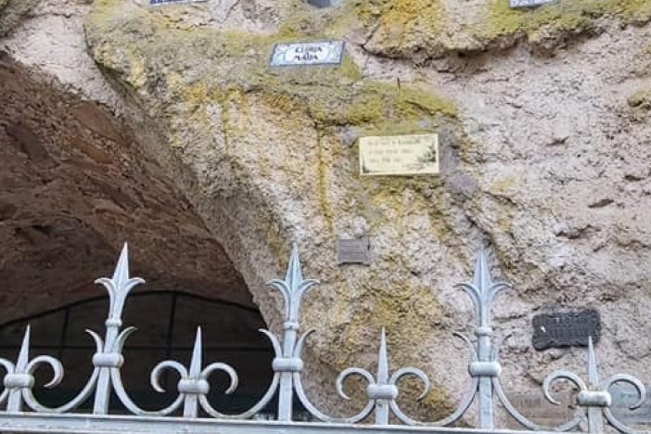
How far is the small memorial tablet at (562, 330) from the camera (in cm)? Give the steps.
Edges: (532, 332), (601, 326)
Actual size: about 19.6 cm
Size in the image = sqrt((601 - 532)^2 + (332 - 326)^2) = 69 px
Focal length: about 930 px
Distance from the camera = focal length * actual size / size in the image = 930 * 19.6 / 69 = 264.2 cm
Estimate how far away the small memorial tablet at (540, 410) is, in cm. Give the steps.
Edges: (510, 392), (566, 423)
Actual size: about 17.6 cm
Size in the image = sqrt((566 - 510)^2 + (423 - 392)^2) = 64 px
Distance from the camera = focal length * actual size / size in the image = 930 * 17.6 / 64 = 255.8 cm
